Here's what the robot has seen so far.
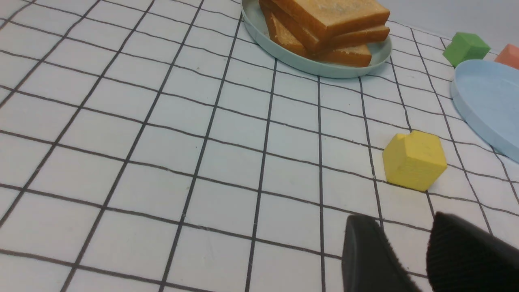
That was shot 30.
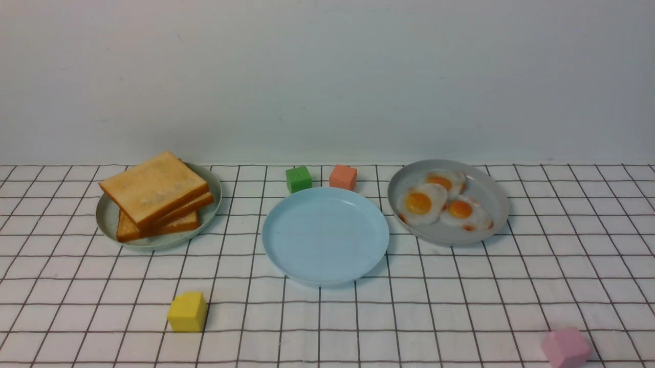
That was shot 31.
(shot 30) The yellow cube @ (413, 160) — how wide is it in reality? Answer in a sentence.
The real width of the yellow cube @ (413, 160) is roughly 5.2 cm.
